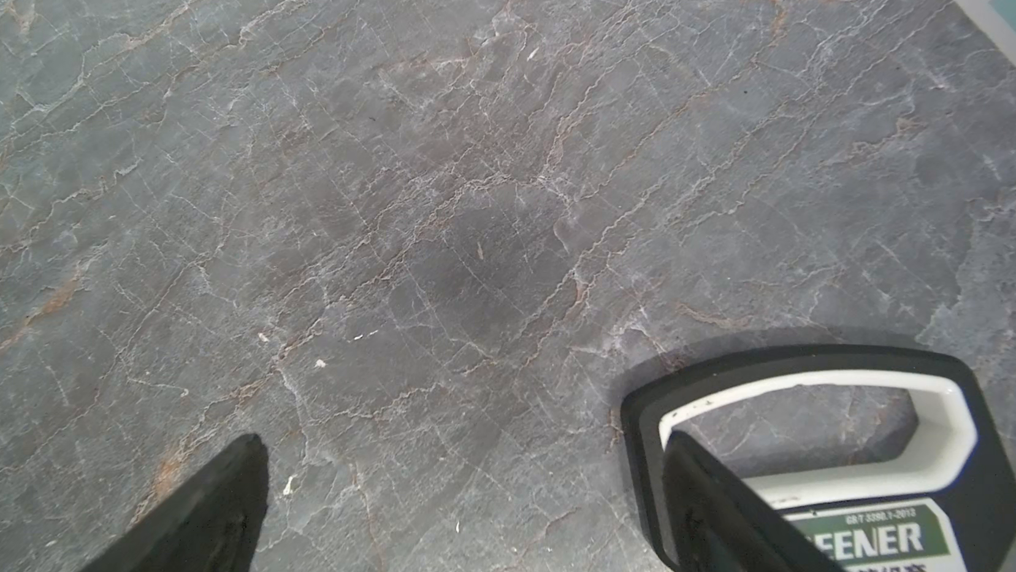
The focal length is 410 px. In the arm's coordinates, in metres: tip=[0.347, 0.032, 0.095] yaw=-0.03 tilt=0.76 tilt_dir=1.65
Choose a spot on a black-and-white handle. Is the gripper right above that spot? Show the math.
Black-and-white handle: at (809, 386)
Where the gripper would land: (480, 415)
Gap right in the picture ≈ 0.134 m
Gap up in the picture ≈ 0.010 m
Picture right, in the arm's axes = (cos(yaw), sin(yaw)) = (cos(-0.03), sin(-0.03)) = (1.000, -0.030)
Picture up, in the arm's axes = (-sin(yaw), cos(yaw)) = (0.030, 1.000)
Move = gap right × picture right + gap up × picture up = 0.134 × (1.000, -0.030) + 0.010 × (0.030, 1.000) = (0.134, 0.006) m
Target = tip + move = (0.347, 0.032) + (0.134, 0.006) = (0.481, 0.038) m
Length of the move = √(0.134² + 0.006²) = 0.134 m
Lined up (within 0.02 m)? 0.134 ≥ 0.02, so no
